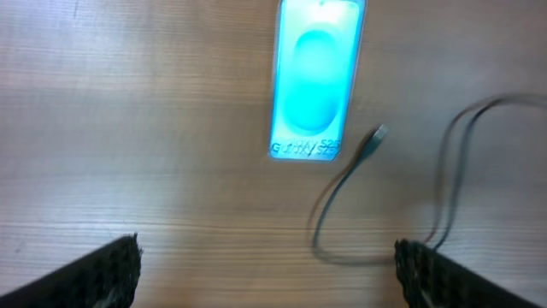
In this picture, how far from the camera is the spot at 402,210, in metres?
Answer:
The depth is 0.319 m.
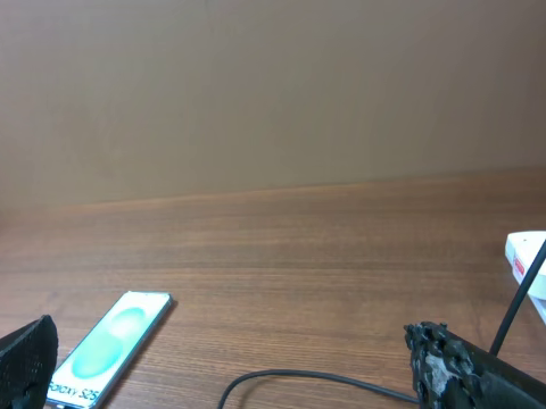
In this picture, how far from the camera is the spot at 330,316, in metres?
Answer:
The depth is 0.360 m.
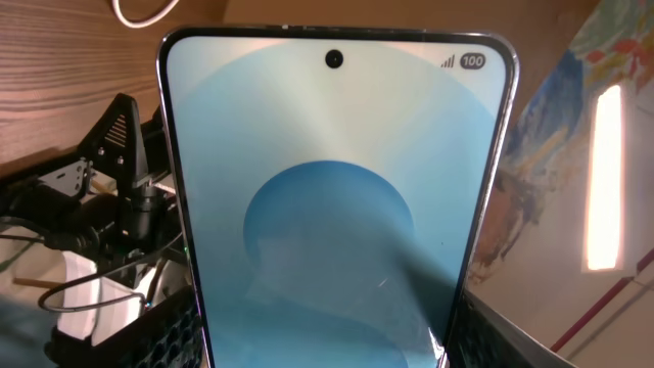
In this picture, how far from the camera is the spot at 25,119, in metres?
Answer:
The depth is 0.433 m.
